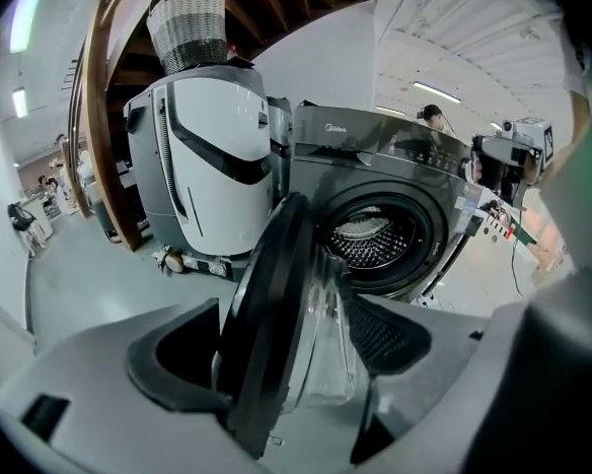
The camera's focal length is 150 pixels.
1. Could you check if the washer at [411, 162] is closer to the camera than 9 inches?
No
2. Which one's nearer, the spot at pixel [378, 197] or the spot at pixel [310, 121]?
The spot at pixel [310, 121] is closer to the camera.
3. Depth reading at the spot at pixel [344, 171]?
That's 14.0 inches.
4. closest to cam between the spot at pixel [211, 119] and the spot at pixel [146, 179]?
Should be the spot at pixel [211, 119].
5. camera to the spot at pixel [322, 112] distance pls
It's about 11.4 inches away.
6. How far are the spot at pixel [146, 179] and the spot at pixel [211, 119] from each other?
I'd say 17.4 inches.
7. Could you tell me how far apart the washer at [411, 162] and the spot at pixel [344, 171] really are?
About 6.7 inches, straight-line.
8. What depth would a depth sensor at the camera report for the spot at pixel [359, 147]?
12.4 inches, roughly.
